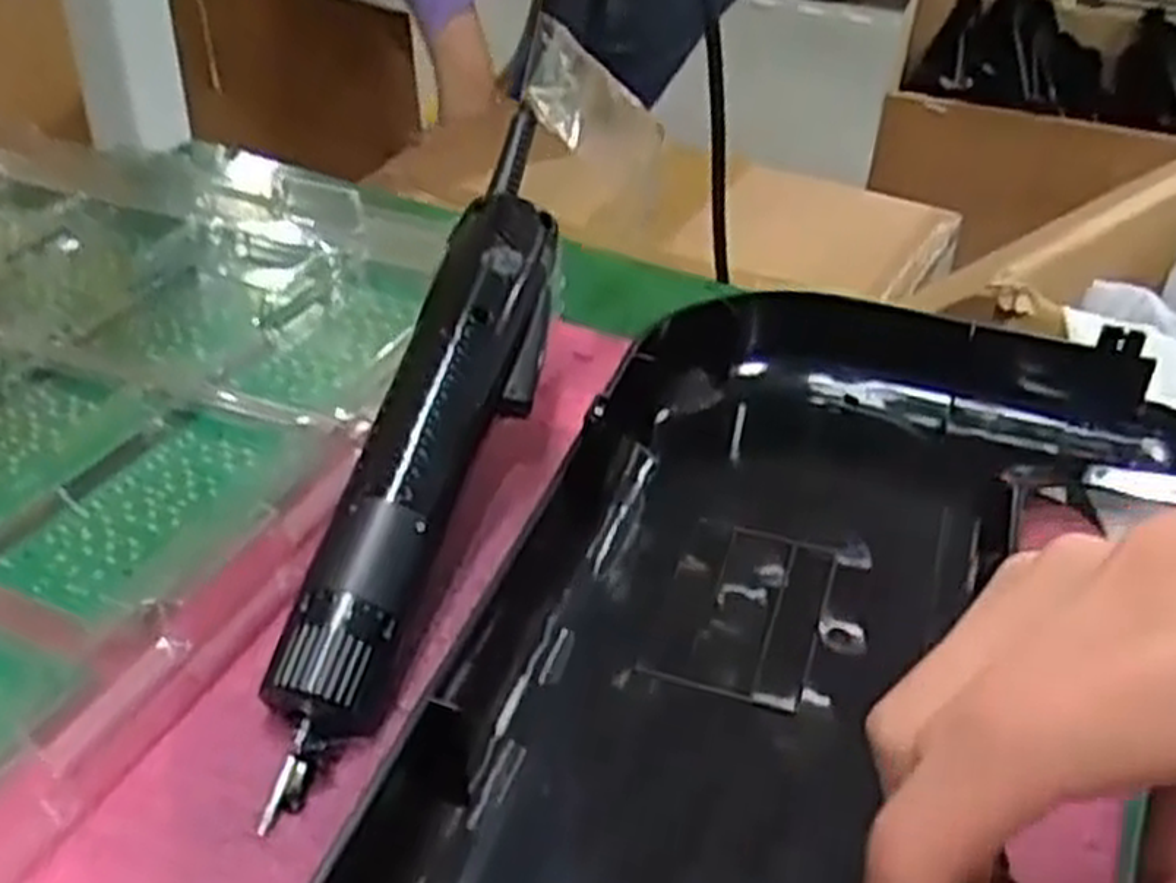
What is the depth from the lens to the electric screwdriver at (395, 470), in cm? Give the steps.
Edges: (532, 204), (262, 836)
Real size across the line of sight: about 22.2 cm
Size in pixels = sqrt((532 - 262)^2 + (836 - 204)^2) = 687 px
Focal length: about 1160 px
Depth = focal length * real size / size in pixels = 1160 * 22.2 / 687 = 37.5 cm
